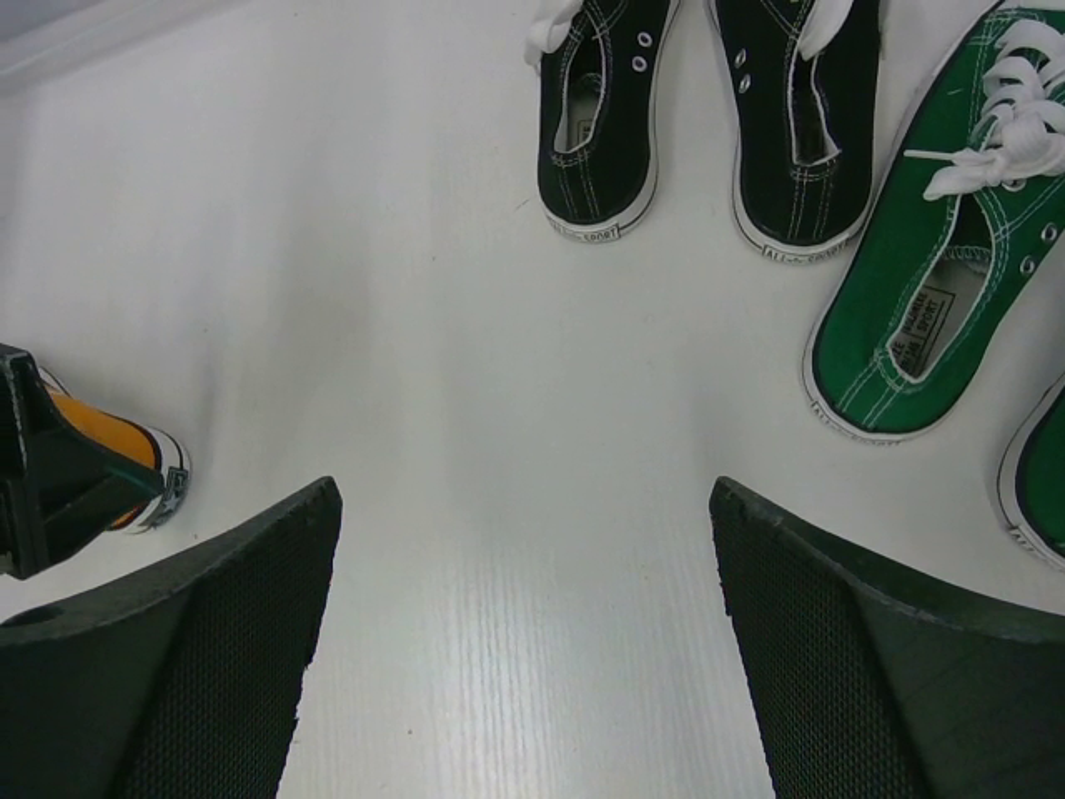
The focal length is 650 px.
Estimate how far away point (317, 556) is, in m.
0.13
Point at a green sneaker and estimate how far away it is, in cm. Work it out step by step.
Pixel: (866, 283)
Edges: (883, 187), (1042, 259)
Size in the image = sqrt((1042 - 883)^2 + (259 - 187)^2) = 175 px
Physical size ≈ 6.9 cm
Distance = focal length * physical size / size in the image = 650 * 6.9 / 175 = 25.6 cm
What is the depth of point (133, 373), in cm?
44.0
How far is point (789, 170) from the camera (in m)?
0.27
